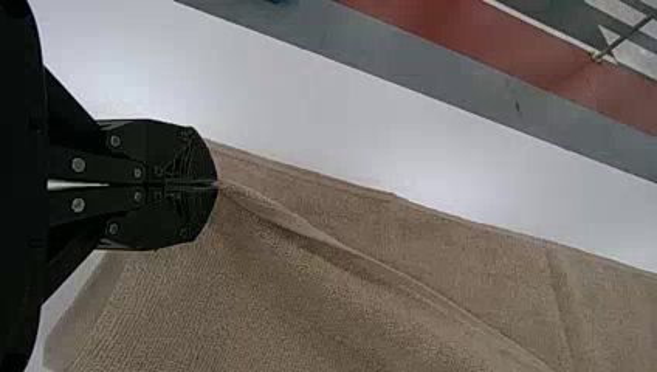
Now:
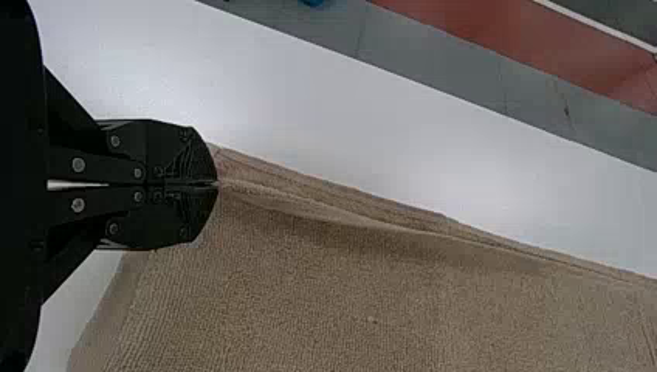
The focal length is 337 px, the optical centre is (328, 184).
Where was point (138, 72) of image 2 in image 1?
[122, 73]
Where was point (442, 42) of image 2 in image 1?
[403, 41]
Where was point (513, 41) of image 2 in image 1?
[469, 40]
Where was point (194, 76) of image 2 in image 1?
[175, 78]
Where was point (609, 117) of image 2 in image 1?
[555, 111]
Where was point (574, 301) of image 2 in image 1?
[509, 265]
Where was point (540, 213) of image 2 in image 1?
[482, 193]
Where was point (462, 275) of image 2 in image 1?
[417, 246]
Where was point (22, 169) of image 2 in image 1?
on the gripper
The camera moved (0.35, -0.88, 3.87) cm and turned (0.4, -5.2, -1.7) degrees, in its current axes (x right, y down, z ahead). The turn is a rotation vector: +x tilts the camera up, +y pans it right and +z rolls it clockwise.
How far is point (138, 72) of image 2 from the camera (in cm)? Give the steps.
Same point in image 1: (122, 73)
Lens distortion: small
Without the rotation = (122, 73) rotated by (-0.4, 5.2, 1.7) degrees = (165, 76)
Parallax in x = 165 − 138 = 27 px
Pixels from centre = 165 − 328 = -163 px
Depth = (focal length × move right − pixels from centre × move ahead) / parallax = (337 × 0.35 − (-163) × 3.87) / 27 = (117.95 − (-630.81)) / 27 = 748.76 / 27 = 27.7 cm
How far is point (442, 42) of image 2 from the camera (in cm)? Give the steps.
Same point in image 1: (403, 41)
Lens distortion: small
Without the rotation = (403, 41) rotated by (-0.4, 5.2, 1.7) degrees = (440, 43)
Parallax in x = 440 − 442 = -2 px, too small to triangulate
Depth by eye ≈ 189.4 cm
